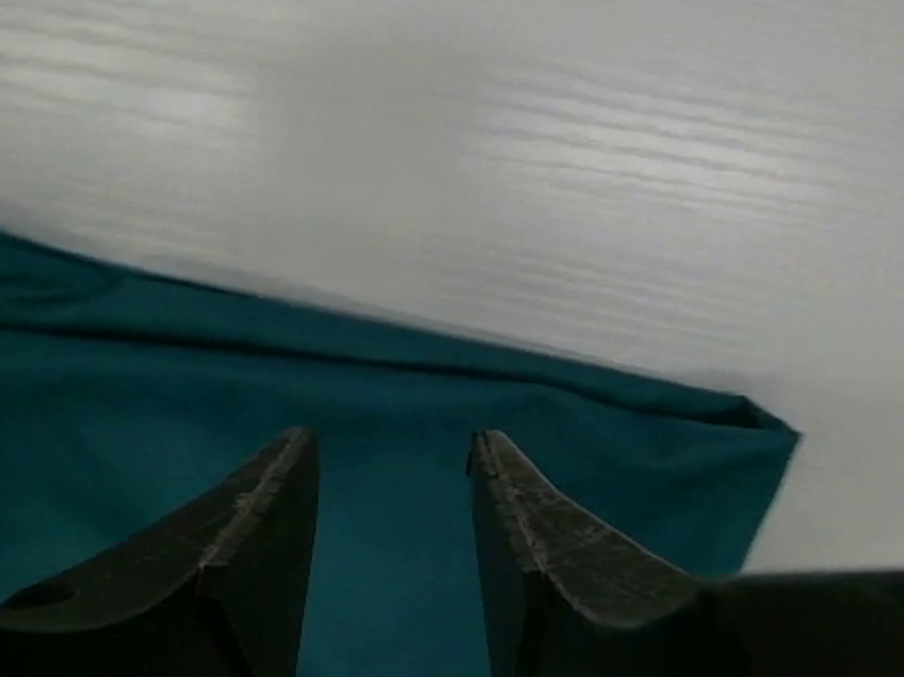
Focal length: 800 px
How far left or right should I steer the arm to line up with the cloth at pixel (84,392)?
Around 8.7 cm to the left.
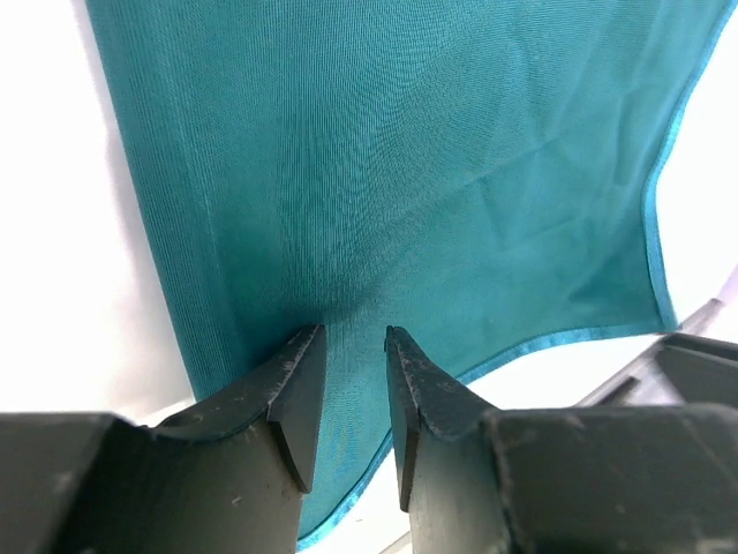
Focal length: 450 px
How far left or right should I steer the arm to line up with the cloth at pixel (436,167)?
Around 2.6 cm to the right.
